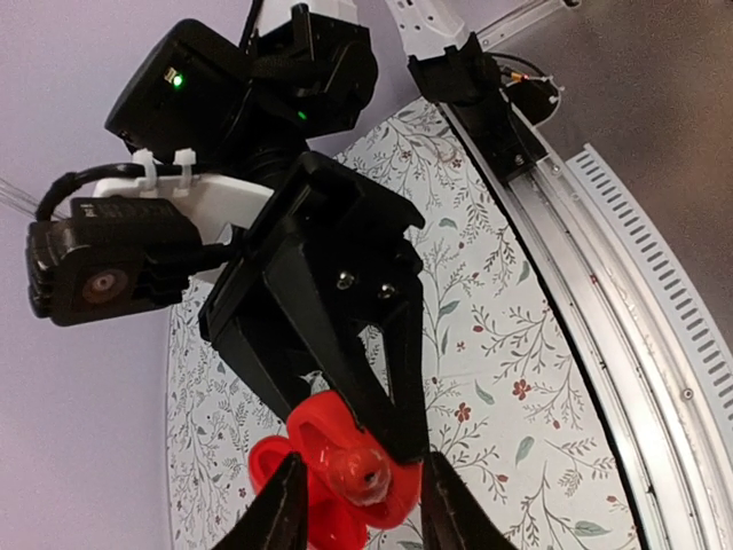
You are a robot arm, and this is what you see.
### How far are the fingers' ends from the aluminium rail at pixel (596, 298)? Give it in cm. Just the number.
32.0

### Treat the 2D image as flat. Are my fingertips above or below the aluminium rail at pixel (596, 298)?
below

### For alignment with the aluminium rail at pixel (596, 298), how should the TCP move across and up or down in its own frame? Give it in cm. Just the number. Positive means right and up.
(21.9, -7.7)

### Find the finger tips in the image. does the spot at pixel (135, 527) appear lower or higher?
lower

